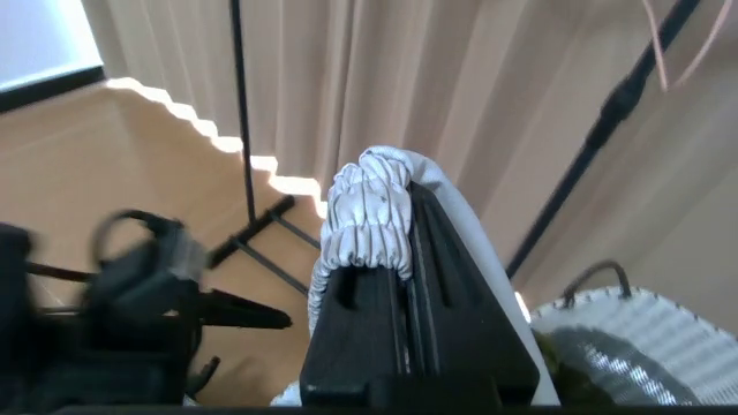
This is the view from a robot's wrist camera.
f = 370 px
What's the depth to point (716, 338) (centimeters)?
Approx. 64.5 centimeters
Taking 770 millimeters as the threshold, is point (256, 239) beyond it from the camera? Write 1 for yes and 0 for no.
1
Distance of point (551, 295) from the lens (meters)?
Approx. 1.076 meters
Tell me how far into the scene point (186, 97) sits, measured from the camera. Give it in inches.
Approx. 51.9 inches
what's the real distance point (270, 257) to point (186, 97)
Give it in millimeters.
Approx. 675 millimeters
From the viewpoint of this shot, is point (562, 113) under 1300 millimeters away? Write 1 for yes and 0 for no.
1
